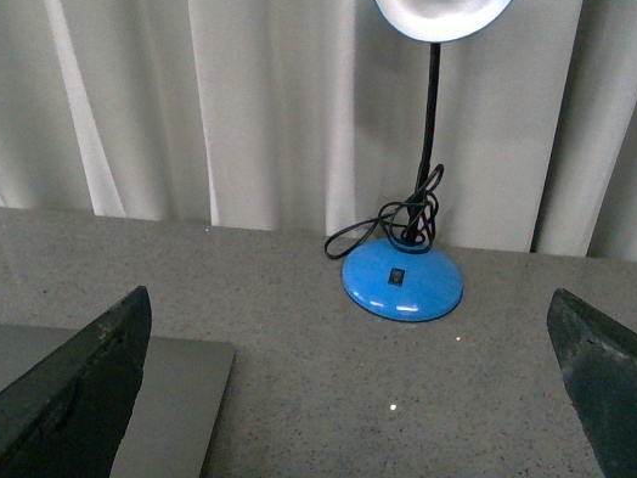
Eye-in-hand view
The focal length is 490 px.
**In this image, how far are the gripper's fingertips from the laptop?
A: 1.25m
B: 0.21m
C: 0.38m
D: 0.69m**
C

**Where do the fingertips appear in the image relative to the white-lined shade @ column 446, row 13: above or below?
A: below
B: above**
A

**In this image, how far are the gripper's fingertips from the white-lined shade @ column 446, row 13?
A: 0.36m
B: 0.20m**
A

